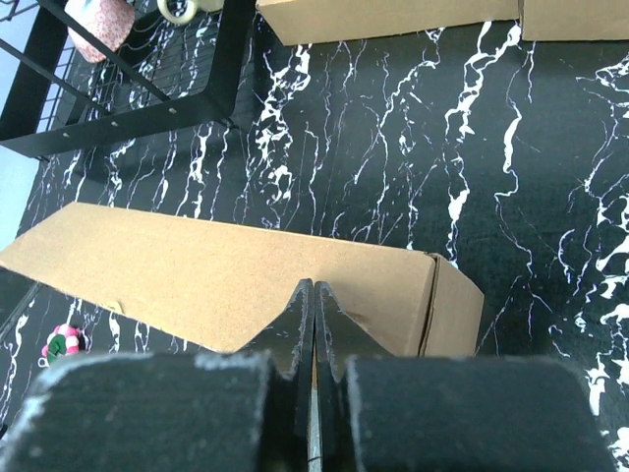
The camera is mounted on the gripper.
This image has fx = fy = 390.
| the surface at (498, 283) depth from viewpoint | 29.9 cm |
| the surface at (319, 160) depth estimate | 40.4 cm |
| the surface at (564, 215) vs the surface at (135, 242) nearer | the surface at (135, 242) |
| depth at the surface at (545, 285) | 28.4 cm |
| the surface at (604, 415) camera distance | 25.0 cm |
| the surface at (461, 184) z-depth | 33.0 cm |
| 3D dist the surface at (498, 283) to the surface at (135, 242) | 26.0 cm |
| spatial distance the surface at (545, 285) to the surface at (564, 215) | 5.5 cm |
